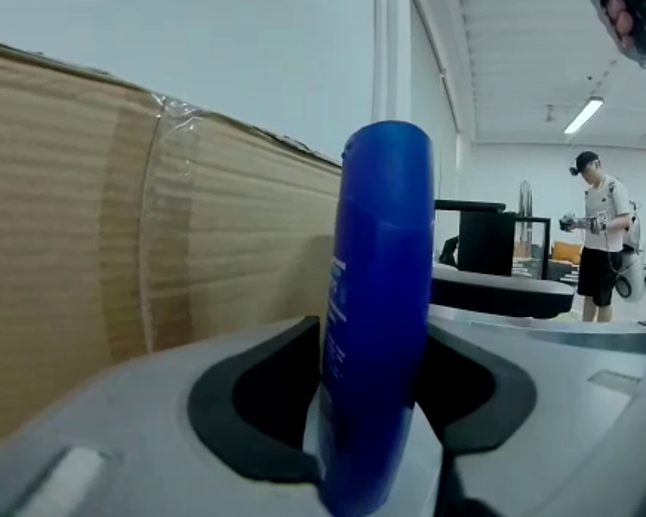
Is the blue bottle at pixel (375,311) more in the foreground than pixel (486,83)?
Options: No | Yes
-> Yes
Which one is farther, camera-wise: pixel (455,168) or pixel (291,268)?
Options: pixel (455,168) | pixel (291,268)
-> pixel (455,168)
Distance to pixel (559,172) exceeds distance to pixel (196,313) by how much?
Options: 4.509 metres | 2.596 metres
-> 2.596 metres
